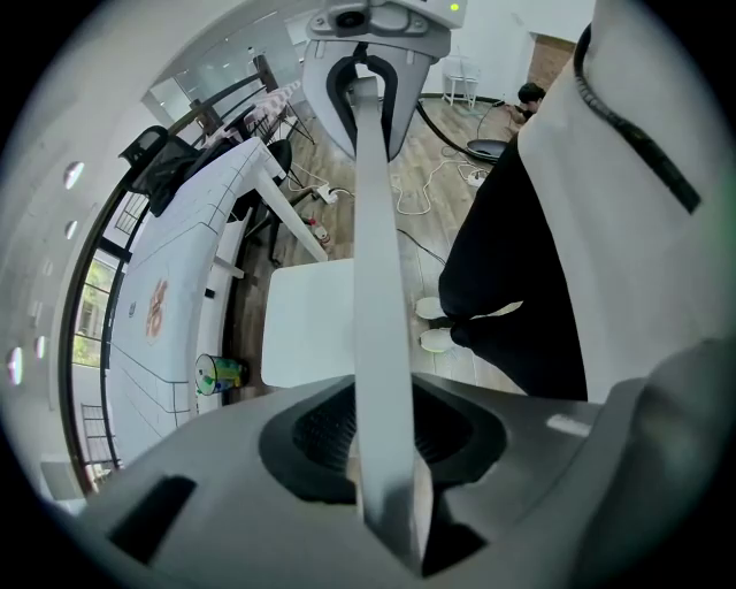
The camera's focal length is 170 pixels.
1. How far is the green cup @ (219,372) from the spot at (465,410)?
114 centimeters
2. I want to know how far the spot at (221,343) is from the spot at (237,213).
84 centimeters
3. How far does the camera sit from the spot at (221,343)?
92 centimeters
4. Where along the depth axis is the green cup @ (219,372), counting from the camera?
71 centimeters
5. Which has the lower depth value, the spot at (372,142) or the spot at (225,289)?
the spot at (372,142)
